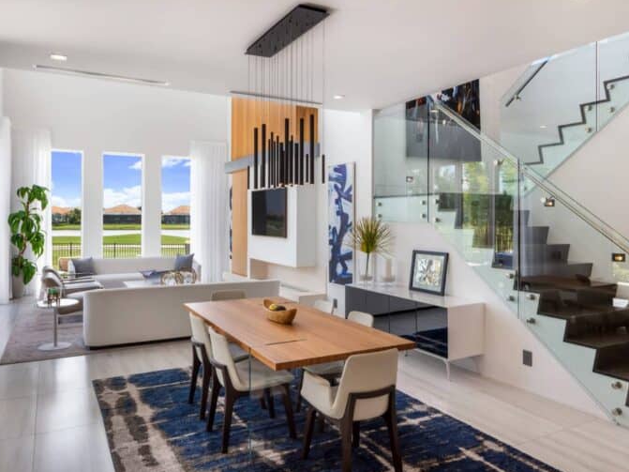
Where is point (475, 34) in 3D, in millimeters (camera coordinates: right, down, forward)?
(1170, -1461, 3451)

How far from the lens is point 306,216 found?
735 centimetres

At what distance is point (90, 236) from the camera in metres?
10.0

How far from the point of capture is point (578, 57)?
4.71 metres

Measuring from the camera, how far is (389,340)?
3063 millimetres

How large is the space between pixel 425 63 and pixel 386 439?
3.07 m

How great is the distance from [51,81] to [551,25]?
9.33 meters

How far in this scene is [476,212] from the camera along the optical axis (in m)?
4.54

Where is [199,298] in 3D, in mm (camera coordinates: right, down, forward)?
(-1427, 779, 6014)

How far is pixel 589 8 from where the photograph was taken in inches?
117

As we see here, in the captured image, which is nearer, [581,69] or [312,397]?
[312,397]

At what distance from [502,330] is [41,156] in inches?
348

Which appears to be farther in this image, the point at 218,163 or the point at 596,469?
the point at 218,163

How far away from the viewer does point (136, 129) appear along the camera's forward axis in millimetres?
10365

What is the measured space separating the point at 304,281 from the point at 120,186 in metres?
5.16

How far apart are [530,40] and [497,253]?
182 cm

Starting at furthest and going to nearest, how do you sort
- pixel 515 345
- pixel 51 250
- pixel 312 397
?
pixel 51 250 → pixel 515 345 → pixel 312 397

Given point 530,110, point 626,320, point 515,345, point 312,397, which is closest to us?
point 312,397

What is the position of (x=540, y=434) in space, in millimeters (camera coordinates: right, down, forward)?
(1589, 1397, 3330)

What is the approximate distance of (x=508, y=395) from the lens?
411cm

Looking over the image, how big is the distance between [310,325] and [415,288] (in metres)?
2.16

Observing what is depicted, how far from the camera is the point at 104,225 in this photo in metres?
10.3

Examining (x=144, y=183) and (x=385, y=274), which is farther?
(x=144, y=183)
